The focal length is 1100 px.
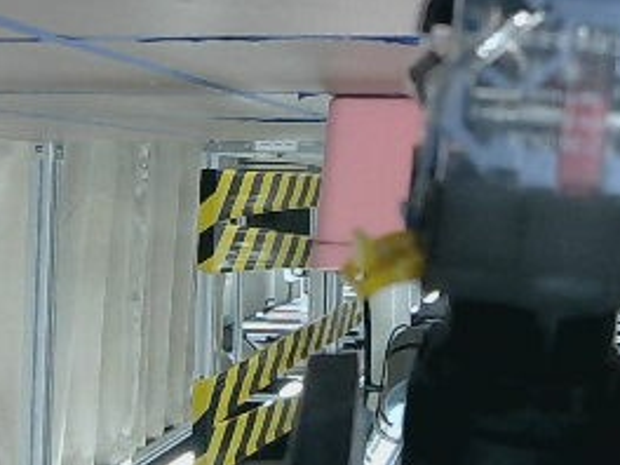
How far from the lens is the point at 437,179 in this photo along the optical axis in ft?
0.418

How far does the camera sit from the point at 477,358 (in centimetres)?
13.4

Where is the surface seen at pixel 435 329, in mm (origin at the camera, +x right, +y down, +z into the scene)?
(16, 12, 140)

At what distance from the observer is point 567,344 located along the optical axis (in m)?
0.133

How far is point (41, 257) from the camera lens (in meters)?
1.520

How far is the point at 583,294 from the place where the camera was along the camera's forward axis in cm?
13.0

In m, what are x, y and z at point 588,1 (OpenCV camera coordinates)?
(0.033, -0.027, 0.125)

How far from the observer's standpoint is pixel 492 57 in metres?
0.124

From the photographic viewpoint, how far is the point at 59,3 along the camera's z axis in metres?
0.331

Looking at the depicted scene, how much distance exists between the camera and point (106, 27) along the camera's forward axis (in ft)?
1.244

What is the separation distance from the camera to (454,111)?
0.406 feet

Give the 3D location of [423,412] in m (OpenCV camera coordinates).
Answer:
(0.014, 0.022, 0.138)

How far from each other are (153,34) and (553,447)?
0.951ft
